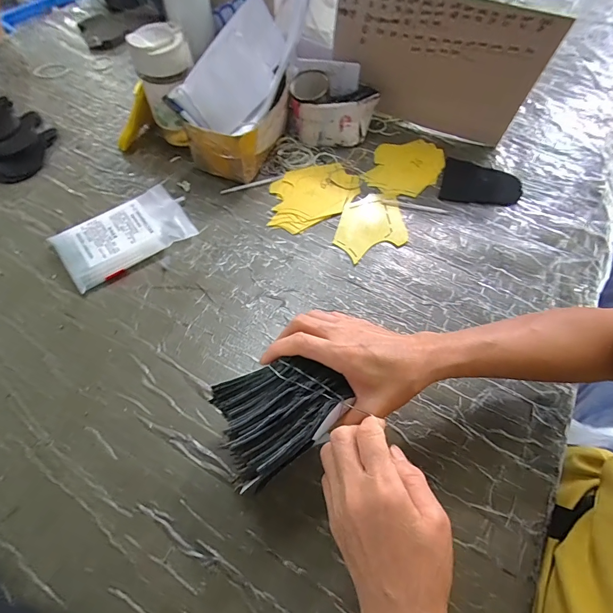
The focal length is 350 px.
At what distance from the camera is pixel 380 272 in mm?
493

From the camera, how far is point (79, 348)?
430mm

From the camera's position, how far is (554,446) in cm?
37.6

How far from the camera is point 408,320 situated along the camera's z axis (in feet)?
1.497

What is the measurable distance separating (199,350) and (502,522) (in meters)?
0.373

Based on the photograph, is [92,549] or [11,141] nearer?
[92,549]

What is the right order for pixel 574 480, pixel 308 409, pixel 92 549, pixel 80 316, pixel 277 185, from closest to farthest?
1. pixel 308 409
2. pixel 92 549
3. pixel 574 480
4. pixel 80 316
5. pixel 277 185

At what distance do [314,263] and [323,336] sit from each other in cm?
21.5

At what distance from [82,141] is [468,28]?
631 mm

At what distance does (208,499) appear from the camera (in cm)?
35.3

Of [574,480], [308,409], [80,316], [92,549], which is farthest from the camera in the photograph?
[80,316]

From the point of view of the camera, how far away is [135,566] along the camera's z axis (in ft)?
1.065

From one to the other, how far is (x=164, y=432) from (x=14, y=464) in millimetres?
153

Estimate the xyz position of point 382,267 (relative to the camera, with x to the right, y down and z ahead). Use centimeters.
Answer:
(10.8, -5.5, 49.7)

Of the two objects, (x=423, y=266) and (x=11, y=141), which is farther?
(x=11, y=141)

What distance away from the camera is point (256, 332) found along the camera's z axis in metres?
0.446

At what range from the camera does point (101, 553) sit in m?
0.329

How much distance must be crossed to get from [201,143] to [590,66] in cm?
83.6

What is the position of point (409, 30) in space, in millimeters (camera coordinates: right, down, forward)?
(149, -398, 505)

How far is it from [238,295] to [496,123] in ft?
1.797

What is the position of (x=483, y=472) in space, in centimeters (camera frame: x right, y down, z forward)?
(18.6, 17.3, 36.6)

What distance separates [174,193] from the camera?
558 mm
